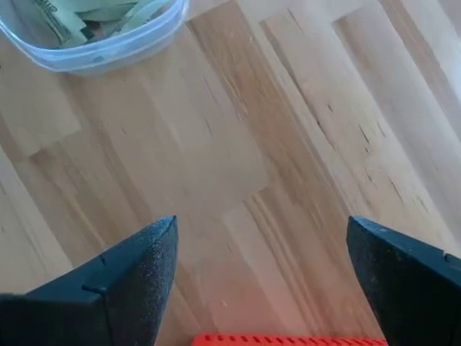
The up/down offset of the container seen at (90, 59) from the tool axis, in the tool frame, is 5.5 centimetres up.
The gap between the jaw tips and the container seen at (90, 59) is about 11.7 centimetres.
